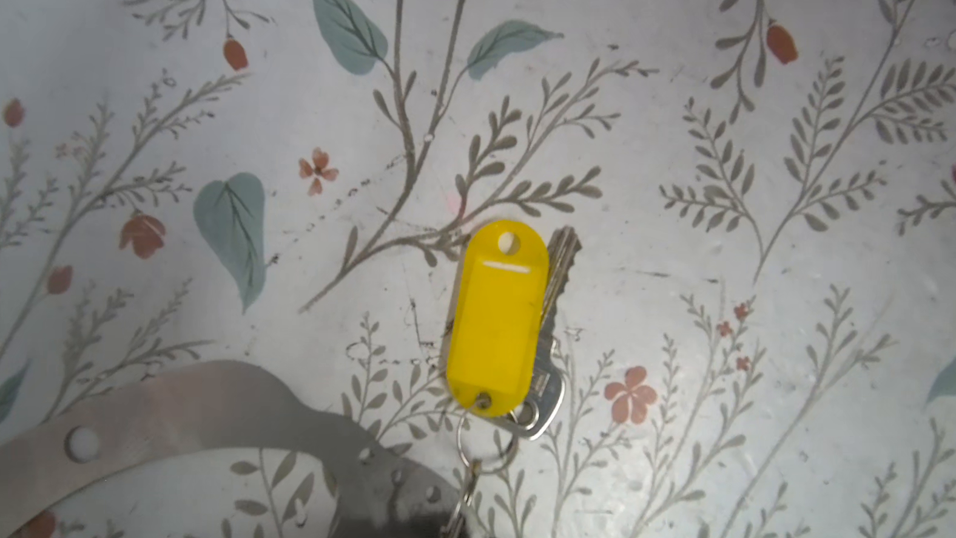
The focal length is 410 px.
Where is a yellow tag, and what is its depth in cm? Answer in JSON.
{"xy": [503, 269], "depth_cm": 10.6}
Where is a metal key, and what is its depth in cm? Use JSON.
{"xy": [528, 423], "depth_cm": 11.0}
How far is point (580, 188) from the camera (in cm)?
11.3
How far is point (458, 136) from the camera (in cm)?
11.3
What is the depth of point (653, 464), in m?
0.110
